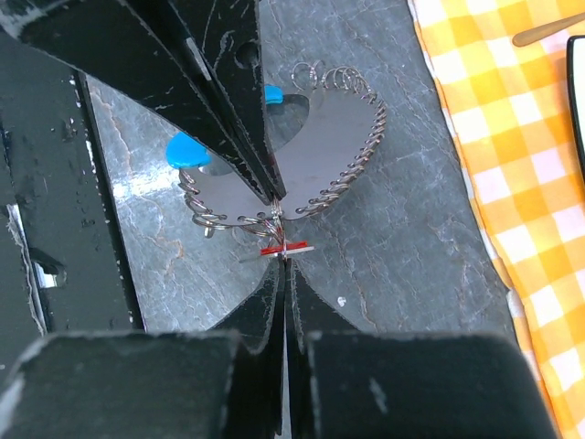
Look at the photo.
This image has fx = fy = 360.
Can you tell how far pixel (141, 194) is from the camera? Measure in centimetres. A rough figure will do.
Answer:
27 centimetres
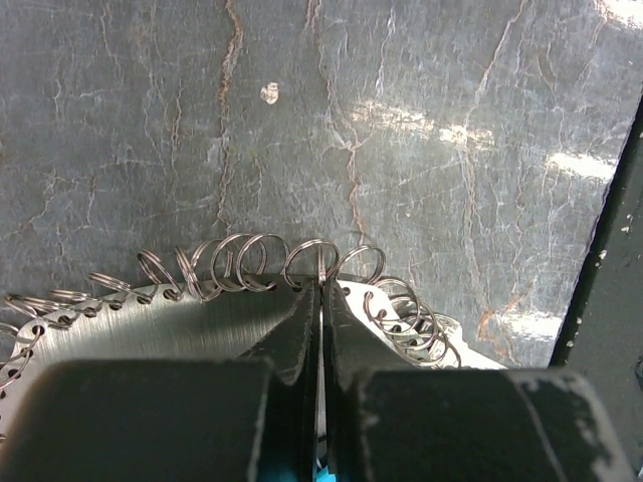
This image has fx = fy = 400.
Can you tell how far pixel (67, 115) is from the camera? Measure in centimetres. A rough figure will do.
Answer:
13 centimetres
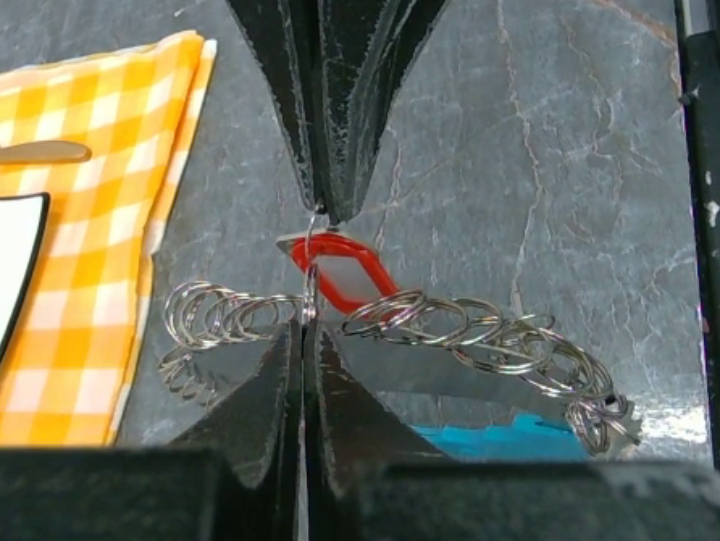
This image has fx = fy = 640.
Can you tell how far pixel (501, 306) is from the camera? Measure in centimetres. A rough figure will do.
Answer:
29 centimetres
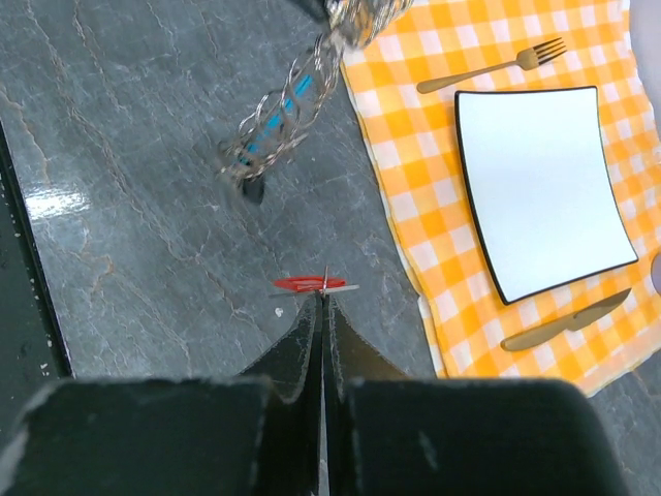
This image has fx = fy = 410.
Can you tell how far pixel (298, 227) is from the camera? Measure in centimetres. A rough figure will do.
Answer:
34 centimetres
